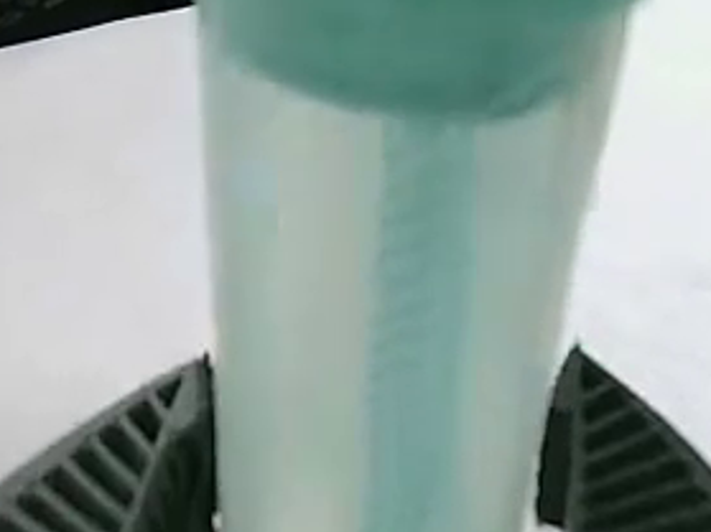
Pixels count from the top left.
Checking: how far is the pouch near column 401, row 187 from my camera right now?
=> 9.0 cm
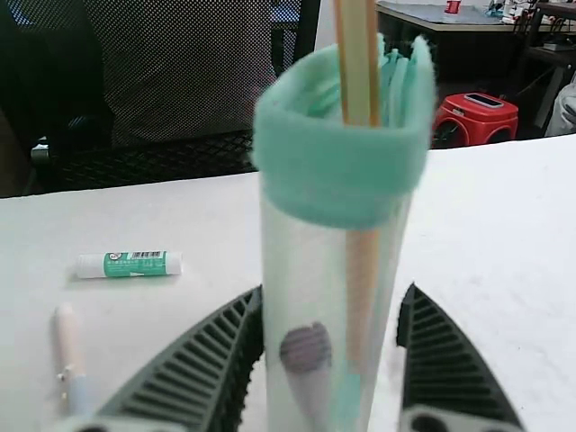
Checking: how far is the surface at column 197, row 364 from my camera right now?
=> 9.4 cm
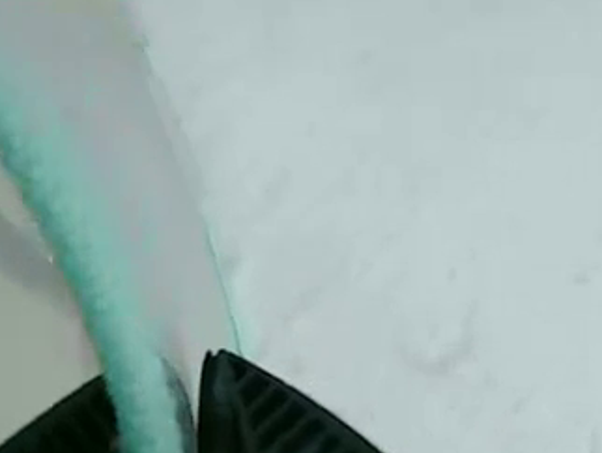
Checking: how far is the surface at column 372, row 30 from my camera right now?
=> 31.8 cm
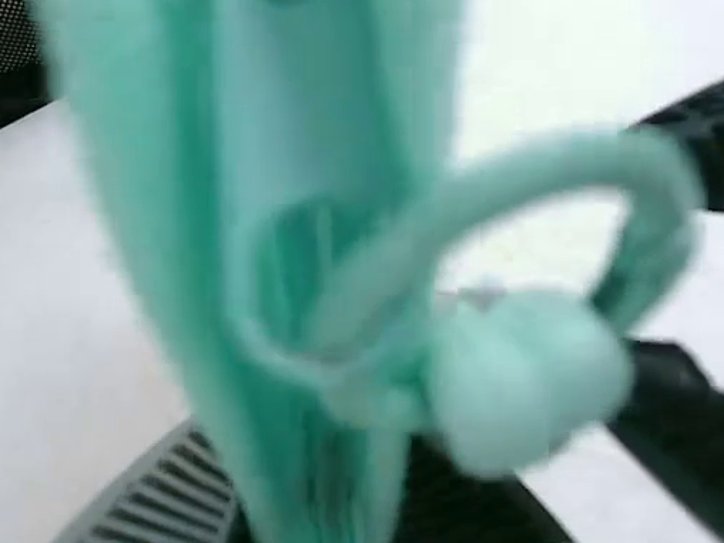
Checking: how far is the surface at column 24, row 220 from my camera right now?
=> 27.5 cm
